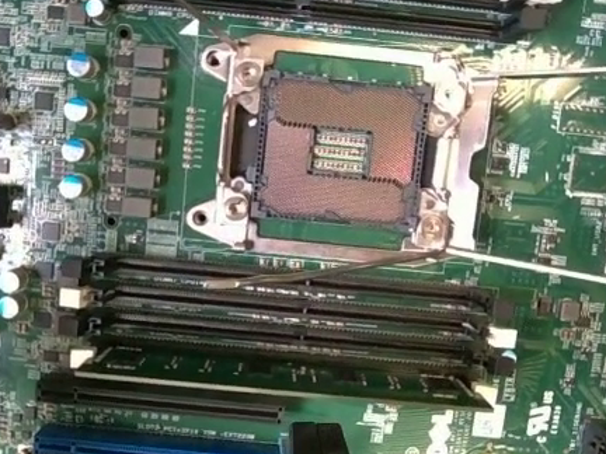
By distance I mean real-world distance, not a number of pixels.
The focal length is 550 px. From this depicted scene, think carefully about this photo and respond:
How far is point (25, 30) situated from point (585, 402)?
24.7 centimetres

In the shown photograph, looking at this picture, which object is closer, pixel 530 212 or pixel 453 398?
pixel 453 398

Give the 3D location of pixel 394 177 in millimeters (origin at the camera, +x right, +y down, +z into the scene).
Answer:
(32, -18, 199)

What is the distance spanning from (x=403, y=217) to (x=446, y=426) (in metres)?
0.082

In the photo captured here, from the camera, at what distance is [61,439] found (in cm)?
19.5

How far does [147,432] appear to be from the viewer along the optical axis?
0.206 meters

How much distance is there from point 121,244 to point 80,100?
0.172 ft

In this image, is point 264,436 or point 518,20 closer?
point 518,20

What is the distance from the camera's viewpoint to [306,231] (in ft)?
0.659

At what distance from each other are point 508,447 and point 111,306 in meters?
0.159

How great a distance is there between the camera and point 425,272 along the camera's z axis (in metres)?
0.205

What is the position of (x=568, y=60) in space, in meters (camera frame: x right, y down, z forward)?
(0.094, -0.059, 0.200)

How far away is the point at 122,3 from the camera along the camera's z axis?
0.620ft

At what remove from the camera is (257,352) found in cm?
20.2

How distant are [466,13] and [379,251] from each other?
89 millimetres

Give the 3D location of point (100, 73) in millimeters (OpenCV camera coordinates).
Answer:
(-72, -54, 192)

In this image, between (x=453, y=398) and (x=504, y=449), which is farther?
(x=504, y=449)

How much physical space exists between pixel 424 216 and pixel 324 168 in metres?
0.039

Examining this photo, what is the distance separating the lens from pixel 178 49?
192 mm

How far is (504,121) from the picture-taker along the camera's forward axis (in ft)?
0.662

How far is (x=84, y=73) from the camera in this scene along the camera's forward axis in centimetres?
18.4
